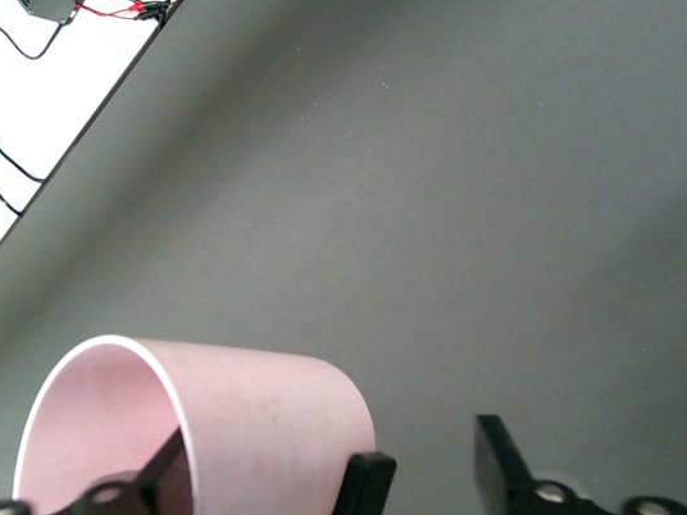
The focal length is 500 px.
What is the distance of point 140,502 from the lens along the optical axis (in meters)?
0.109

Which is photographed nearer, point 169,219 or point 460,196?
point 460,196

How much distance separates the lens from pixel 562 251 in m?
0.496

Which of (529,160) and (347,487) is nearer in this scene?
(347,487)

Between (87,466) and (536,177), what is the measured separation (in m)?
0.455

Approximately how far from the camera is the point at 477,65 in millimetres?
494

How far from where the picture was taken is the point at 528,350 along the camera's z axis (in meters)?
0.526

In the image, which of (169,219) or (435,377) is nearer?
(435,377)

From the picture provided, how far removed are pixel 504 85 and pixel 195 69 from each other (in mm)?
368

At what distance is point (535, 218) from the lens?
0.500 meters

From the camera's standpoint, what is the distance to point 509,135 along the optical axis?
49.5cm

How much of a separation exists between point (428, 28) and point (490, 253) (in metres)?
0.240

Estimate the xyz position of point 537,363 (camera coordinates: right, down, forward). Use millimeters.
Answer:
(211, 114, 525)

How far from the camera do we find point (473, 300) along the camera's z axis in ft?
1.768

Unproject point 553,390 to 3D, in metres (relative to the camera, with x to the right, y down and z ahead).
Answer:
(0.228, 0.144, 0.525)

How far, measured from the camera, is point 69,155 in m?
0.716

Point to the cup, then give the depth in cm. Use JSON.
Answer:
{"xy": [260, 440], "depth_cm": 12.0}

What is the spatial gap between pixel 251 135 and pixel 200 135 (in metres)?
0.074
